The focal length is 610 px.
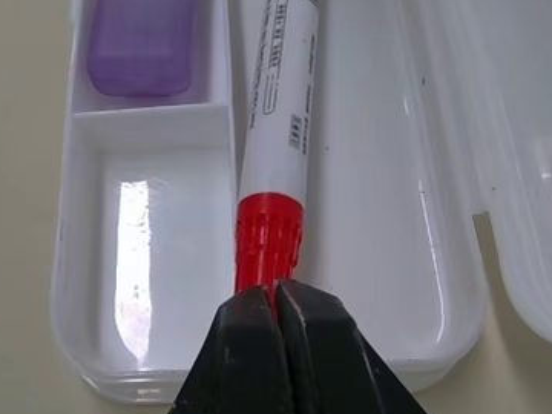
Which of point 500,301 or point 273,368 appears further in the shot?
point 500,301

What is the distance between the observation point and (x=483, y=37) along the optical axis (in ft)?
0.513

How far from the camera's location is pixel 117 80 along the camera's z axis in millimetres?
144

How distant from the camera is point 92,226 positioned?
0.458 feet

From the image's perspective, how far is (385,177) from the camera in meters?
0.148

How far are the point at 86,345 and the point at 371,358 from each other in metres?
0.076

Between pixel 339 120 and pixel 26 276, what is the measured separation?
3.35 inches

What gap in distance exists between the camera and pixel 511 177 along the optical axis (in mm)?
137

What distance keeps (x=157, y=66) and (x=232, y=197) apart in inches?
1.42

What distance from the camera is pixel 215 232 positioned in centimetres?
14.1

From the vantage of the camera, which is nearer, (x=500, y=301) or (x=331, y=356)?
(x=331, y=356)

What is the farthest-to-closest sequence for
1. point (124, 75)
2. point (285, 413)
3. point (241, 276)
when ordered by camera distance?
point (124, 75) → point (241, 276) → point (285, 413)

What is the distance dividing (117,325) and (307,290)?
0.195ft

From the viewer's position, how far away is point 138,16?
148 millimetres

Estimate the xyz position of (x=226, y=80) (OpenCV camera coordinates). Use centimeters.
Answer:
(-1.2, -3.1, 15.1)

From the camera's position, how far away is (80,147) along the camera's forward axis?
0.142 meters

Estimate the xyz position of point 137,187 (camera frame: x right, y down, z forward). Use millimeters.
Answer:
(-33, -5, 144)

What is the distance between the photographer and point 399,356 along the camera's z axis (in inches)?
5.09

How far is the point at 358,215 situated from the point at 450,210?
0.020 meters

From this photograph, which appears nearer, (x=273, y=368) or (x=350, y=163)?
(x=273, y=368)

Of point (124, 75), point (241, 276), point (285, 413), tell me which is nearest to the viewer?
point (285, 413)

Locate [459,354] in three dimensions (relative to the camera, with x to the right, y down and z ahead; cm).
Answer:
(3.7, 3.0, 12.4)

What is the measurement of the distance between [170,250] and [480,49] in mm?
89
